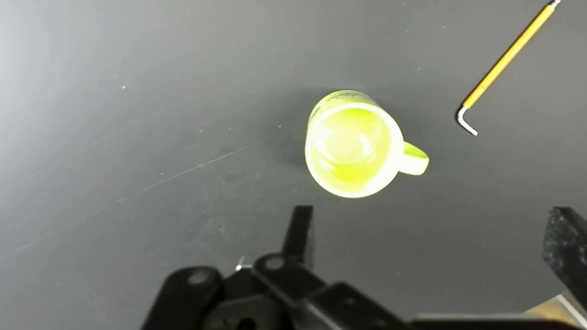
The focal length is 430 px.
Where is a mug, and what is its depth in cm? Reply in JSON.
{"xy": [353, 148], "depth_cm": 45.3}
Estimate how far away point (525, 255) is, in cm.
54.8
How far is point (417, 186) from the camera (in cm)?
50.2
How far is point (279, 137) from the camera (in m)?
0.467
